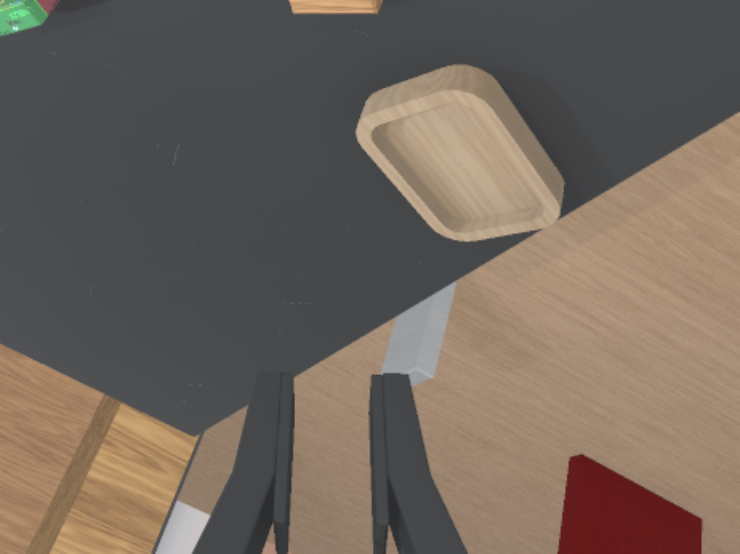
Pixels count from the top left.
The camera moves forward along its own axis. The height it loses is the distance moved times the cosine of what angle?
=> 59 deg
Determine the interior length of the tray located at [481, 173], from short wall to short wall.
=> 9.3 cm
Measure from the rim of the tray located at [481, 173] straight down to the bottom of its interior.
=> 1.0 cm
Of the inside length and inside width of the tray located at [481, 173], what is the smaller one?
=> 6.2 cm
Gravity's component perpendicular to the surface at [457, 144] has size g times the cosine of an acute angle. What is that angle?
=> 0 deg
